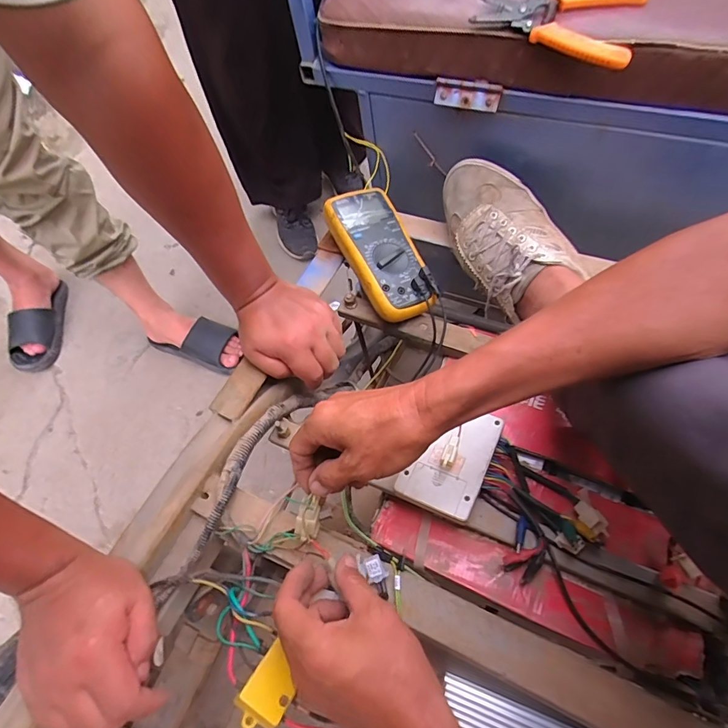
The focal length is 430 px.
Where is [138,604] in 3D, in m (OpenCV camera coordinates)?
(-0.185, 0.200, 0.352)

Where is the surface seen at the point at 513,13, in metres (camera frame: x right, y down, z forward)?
(0.142, -0.327, 0.416)

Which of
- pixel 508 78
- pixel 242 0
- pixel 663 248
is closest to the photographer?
pixel 663 248

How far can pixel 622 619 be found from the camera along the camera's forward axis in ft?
1.149

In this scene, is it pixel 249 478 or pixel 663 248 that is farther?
pixel 249 478

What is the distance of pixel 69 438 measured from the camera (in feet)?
3.220

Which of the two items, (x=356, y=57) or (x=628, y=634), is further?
(x=356, y=57)

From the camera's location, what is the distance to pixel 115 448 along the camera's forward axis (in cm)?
96.0

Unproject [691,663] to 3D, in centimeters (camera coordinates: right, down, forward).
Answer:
(26.4, 24.1, 31.1)

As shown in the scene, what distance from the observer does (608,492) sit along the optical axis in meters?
0.416

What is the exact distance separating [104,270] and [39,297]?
0.354m

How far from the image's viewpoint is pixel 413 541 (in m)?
0.423

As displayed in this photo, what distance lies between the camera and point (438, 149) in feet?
1.796

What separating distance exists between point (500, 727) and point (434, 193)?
0.605 metres

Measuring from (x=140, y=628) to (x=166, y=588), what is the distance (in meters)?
0.044

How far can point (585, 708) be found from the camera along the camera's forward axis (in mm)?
296

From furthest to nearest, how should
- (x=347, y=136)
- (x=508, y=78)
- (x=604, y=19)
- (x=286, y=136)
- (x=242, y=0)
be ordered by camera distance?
1. (x=286, y=136)
2. (x=242, y=0)
3. (x=347, y=136)
4. (x=508, y=78)
5. (x=604, y=19)

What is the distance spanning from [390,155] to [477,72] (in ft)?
0.523

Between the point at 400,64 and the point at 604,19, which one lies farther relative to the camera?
the point at 400,64

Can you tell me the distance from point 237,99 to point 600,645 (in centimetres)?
109.5

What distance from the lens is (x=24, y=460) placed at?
0.967 m

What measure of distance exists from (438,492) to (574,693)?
0.611 feet

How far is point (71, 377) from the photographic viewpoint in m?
1.055
